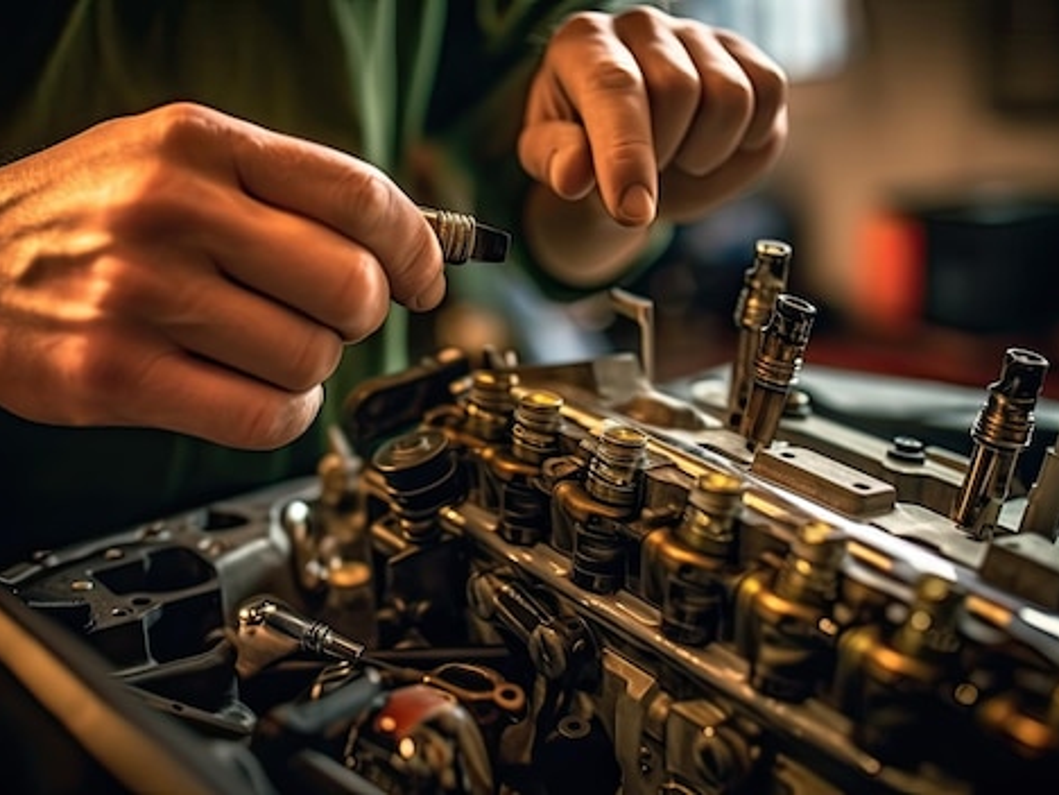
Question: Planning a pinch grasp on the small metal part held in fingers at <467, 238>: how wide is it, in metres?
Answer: 0.018 metres

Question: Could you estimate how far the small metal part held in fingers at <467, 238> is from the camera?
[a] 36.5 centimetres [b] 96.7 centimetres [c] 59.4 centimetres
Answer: c

